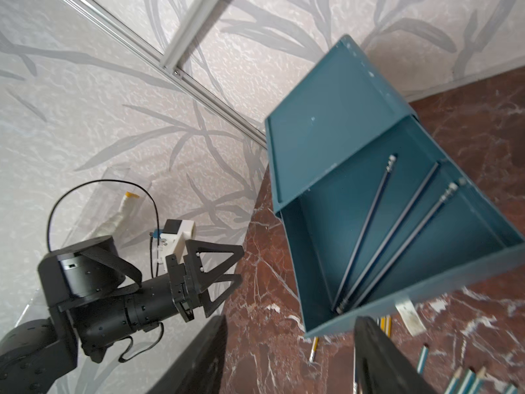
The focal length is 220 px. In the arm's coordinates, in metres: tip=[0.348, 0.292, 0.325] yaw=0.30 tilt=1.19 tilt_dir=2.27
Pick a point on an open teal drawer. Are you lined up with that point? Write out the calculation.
Open teal drawer: pixel (442, 283)
Spot straight below the gripper: (462, 343)
Offset right in the picture: about 0.037 m, after correcting for the viewing angle (in raw pixels, the point is left of the landing spot)
Offset up in the picture: about 0.031 m
Picture right, in the arm's axes = (cos(yaw), sin(yaw)) = (cos(0.30), sin(0.30)) = (0.955, 0.296)
Picture up, in the arm's axes = (-sin(yaw), cos(yaw)) = (-0.296, 0.955)
Move = offset right * picture right + offset up * picture up = 0.037 * (0.955, 0.296) + 0.031 * (-0.296, 0.955) = (0.026, 0.041) m
Target = tip + move = (0.348, 0.292) + (0.026, 0.041) = (0.374, 0.333) m
Distance to move = sqrt(0.026^2 + 0.041^2) = 0.049 m
Lined up (within 0.02 m)? 0.049 >= 0.02, so no
